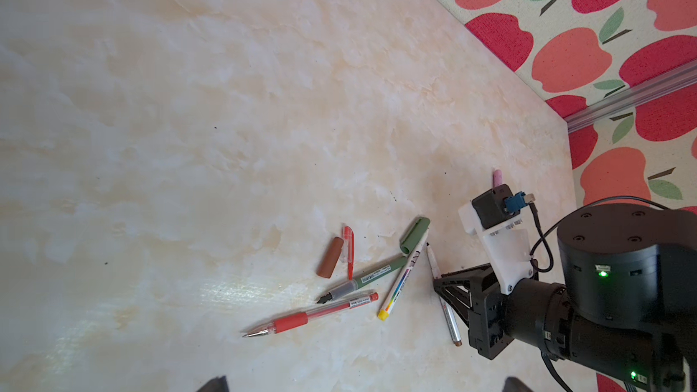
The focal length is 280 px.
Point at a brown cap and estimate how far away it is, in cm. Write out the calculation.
Position in the image: (335, 247)
Endpoints: (322, 276), (340, 238)
Size in the image = sqrt((340 - 322)^2 + (276 - 238)^2) = 42 px
Physical size ≈ 4.1 cm
Distance = focal length * physical size / size in the image = 280 * 4.1 / 42 = 27.3 cm
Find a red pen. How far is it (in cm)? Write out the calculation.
Position in the image: (296, 320)
Endpoints: (243, 336), (378, 294)
Size in the image = sqrt((378 - 243)^2 + (336 - 294)^2) = 141 px
Physical size ≈ 13.7 cm
Distance = focal length * physical size / size in the image = 280 * 13.7 / 141 = 27.2 cm
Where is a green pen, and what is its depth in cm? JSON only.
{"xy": [360, 281], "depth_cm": 29.2}
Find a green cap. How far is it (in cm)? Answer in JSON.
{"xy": [410, 240], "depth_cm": 34.5}
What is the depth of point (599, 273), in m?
0.179
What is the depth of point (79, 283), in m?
0.181
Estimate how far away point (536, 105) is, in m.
0.660
